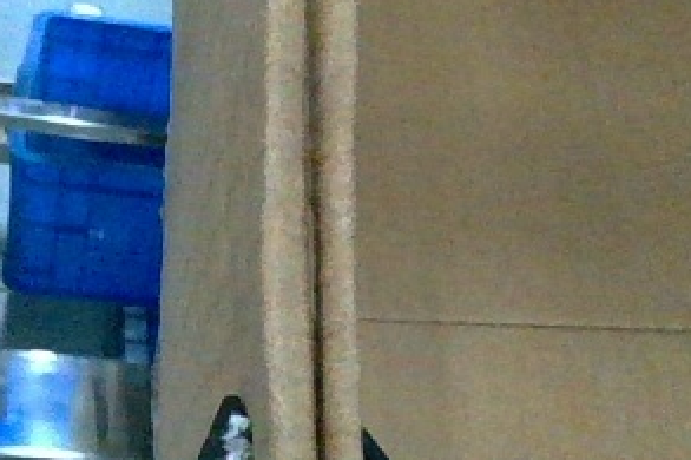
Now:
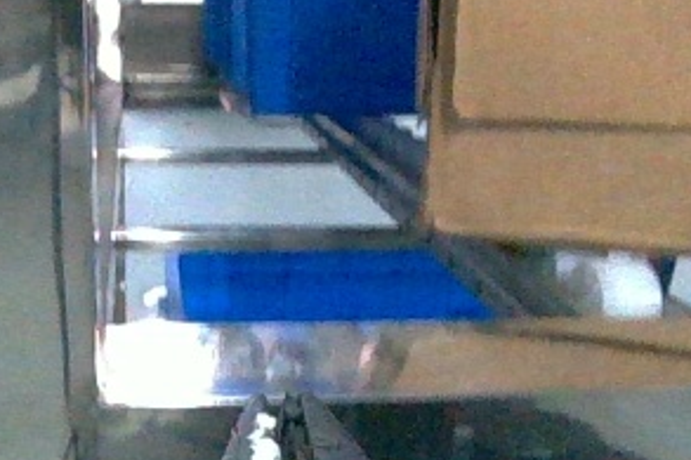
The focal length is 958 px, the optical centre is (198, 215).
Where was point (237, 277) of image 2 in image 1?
[108, 47]
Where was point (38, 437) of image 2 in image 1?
out of view
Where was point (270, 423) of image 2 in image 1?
on the gripper
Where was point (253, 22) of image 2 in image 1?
out of view
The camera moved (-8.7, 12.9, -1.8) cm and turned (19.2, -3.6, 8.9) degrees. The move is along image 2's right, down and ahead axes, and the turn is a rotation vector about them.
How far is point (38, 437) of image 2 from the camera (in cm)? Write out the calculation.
Match in image 1: out of view, so can't triangulate
Depth by eye: about 27.8 cm
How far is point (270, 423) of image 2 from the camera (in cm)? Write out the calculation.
Match in image 1: it moves with the camera, so can't triangulate
Depth by eye: about 9.7 cm
